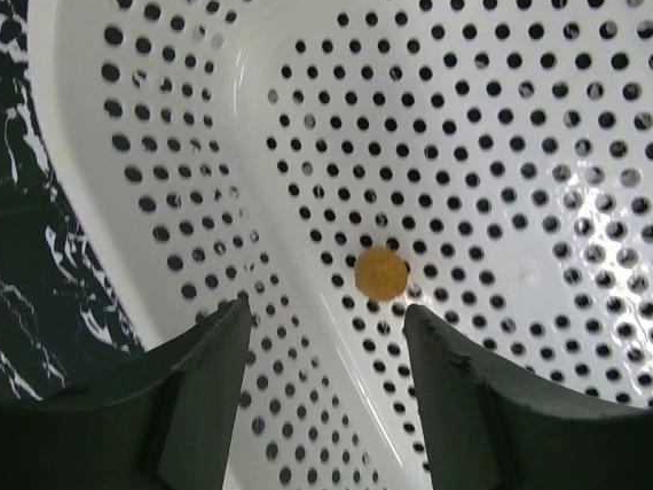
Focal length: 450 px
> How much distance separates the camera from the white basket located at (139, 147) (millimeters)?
approximately 166 millimeters
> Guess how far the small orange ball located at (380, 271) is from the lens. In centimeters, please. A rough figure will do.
approximately 19 centimeters
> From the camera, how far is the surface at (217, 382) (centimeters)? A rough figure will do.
approximately 10 centimeters
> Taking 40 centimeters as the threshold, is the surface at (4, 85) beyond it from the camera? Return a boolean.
false
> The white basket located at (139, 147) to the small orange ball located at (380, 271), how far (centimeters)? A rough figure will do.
approximately 10 centimeters
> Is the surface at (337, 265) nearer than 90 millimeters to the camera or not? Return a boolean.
false
